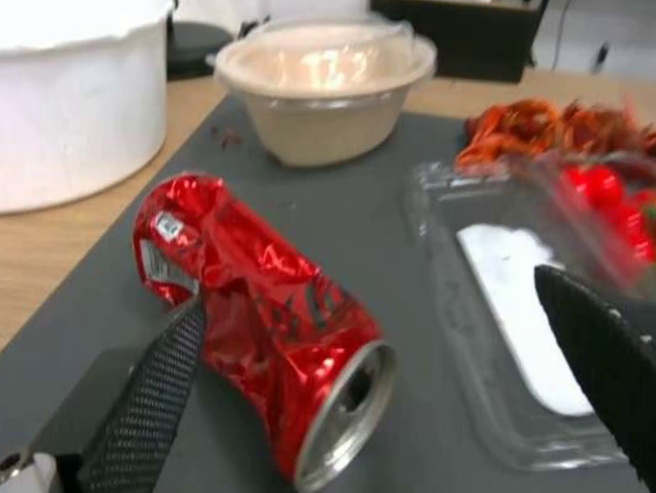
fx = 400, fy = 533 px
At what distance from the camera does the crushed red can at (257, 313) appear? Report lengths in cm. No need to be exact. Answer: 14 cm
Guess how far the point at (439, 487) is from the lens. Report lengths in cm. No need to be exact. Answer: 15 cm
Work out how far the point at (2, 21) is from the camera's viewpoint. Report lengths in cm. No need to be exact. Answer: 37 cm
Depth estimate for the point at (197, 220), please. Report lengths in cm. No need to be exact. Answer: 19 cm
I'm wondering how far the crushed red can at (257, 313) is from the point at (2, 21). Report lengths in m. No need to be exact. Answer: 0.39 m
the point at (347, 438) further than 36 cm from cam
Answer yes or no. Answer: no
